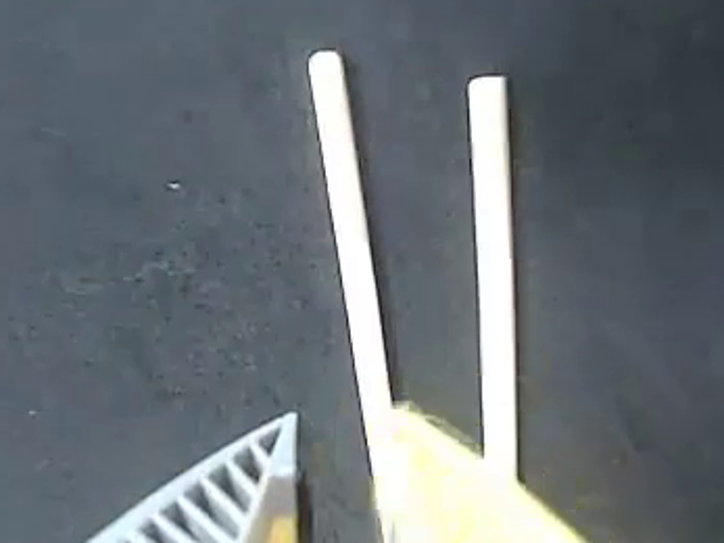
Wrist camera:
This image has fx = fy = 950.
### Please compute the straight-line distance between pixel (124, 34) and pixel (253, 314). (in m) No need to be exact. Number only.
0.06

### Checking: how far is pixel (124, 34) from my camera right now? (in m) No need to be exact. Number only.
0.18

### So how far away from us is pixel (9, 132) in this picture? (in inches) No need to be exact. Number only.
7

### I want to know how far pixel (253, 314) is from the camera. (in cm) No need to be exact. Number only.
18

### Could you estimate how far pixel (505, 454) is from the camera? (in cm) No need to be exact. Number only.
18

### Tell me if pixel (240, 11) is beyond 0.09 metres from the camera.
Yes.

